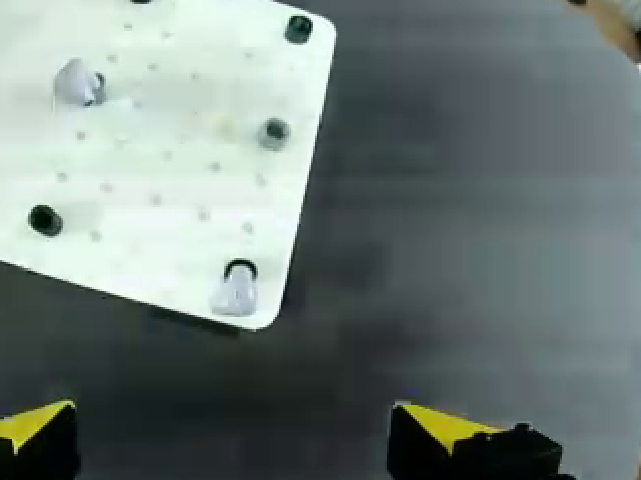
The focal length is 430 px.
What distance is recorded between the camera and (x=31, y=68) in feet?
0.498

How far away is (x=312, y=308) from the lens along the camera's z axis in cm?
18.5

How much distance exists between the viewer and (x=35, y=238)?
144 millimetres

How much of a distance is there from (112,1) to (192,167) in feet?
0.327

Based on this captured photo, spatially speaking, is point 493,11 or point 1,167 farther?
point 493,11

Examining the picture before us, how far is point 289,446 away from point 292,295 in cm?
6.7

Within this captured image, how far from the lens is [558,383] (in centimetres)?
23.6

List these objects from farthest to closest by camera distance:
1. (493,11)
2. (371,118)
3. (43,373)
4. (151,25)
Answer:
(493,11)
(371,118)
(151,25)
(43,373)

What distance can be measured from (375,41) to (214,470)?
0.757 feet

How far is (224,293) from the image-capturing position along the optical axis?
0.138m

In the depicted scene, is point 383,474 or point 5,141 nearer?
point 5,141

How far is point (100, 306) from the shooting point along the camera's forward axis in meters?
0.154

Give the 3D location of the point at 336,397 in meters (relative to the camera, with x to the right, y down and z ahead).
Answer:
(0.009, 0.070, 0.183)

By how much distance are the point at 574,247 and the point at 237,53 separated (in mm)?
240

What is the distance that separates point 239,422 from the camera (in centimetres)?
16.6

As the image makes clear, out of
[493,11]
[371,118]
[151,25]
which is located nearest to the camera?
[151,25]

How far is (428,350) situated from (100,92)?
0.624 ft

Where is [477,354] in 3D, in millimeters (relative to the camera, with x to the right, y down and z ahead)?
(85, 59, 214)

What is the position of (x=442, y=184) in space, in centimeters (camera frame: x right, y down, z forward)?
(6.5, -3.0, 22.1)

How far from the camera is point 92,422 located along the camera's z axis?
0.475ft

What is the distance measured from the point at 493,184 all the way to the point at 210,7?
0.179 metres

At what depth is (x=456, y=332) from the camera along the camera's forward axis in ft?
0.691
